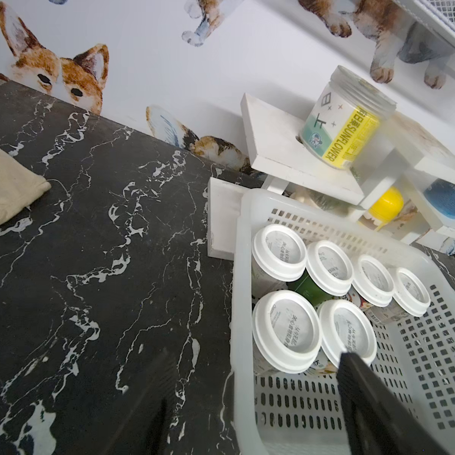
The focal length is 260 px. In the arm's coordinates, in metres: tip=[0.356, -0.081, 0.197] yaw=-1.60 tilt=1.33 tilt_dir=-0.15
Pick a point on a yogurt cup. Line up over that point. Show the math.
Yogurt cup: pixel (286, 324)
Spot straight below the gripper: (158, 449)
Gap right in the image ≈ 0.082 m
Gap up in the image ≈ 0.082 m
Image right, in the arm's axes = (cos(yaw), sin(yaw)) = (cos(-1.60), sin(-1.60)) = (-0.029, -1.000)
Image up, in the arm's axes = (-sin(yaw), cos(yaw)) = (1.000, -0.029)
Move = gap right · image right + gap up · image up = 0.082 · (-0.029, -1.000) + 0.082 · (1.000, -0.029) = (0.080, -0.084) m
New position = tip + move = (0.356, -0.081) + (0.080, -0.084) = (0.436, -0.165) m
Length of the move = √(0.080² + (-0.084)²) = 0.116 m
Lined up before the move (within 0.02 m)? 0.116 ≥ 0.02, so no
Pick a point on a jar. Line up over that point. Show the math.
Jar: pixel (349, 111)
Spot straight below the gripper: (158, 449)
Gap right in the image ≈ 0.093 m
Gap up in the image ≈ 0.251 m
Image right, in the arm's axes = (cos(yaw), sin(yaw)) = (cos(-1.60), sin(-1.60)) = (-0.029, -1.000)
Image up, in the arm's axes = (-sin(yaw), cos(yaw)) = (1.000, -0.029)
Move = gap right · image right + gap up · image up = 0.093 · (-0.029, -1.000) + 0.251 · (1.000, -0.029) = (0.248, -0.100) m
New position = tip + move = (0.356, -0.081) + (0.248, -0.100) = (0.604, -0.181) m
Length of the move = √(0.248² + (-0.100)²) = 0.267 m
Lined up before the move (within 0.02 m)? 0.267 ≥ 0.02, so no
